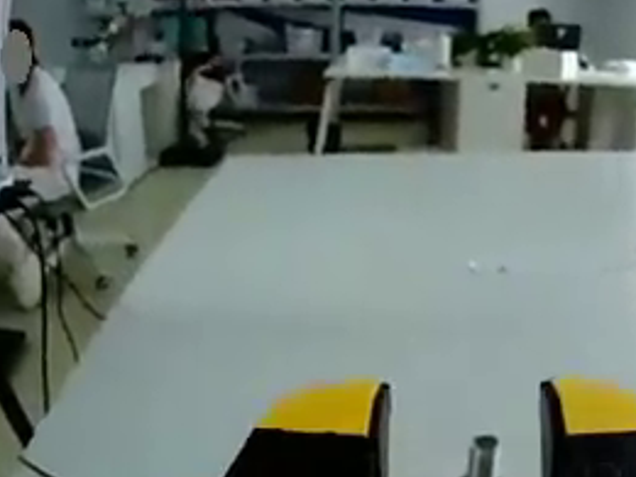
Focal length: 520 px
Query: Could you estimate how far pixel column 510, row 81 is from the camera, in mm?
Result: Approximately 2758 millimetres
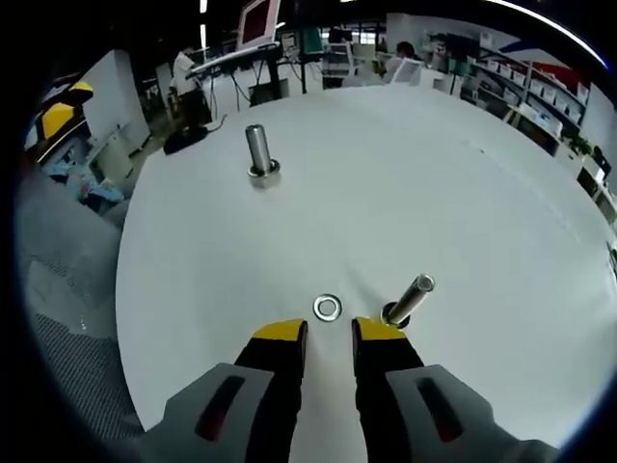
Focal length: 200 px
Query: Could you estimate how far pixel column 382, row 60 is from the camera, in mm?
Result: Approximately 2663 millimetres
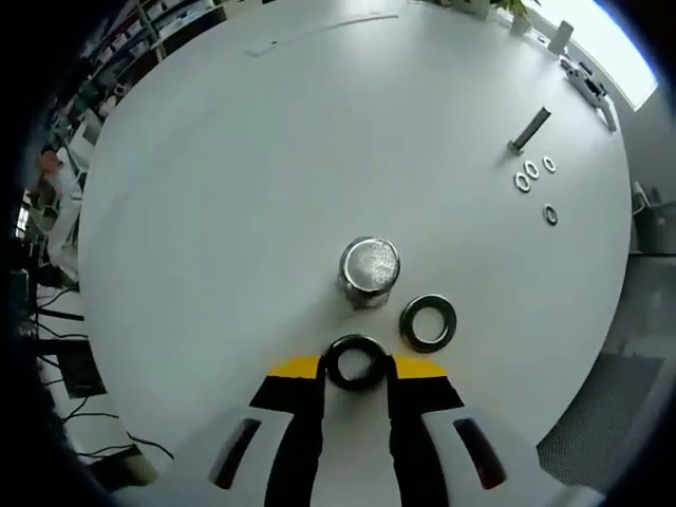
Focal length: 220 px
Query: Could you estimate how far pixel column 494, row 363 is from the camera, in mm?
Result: Approximately 120 millimetres
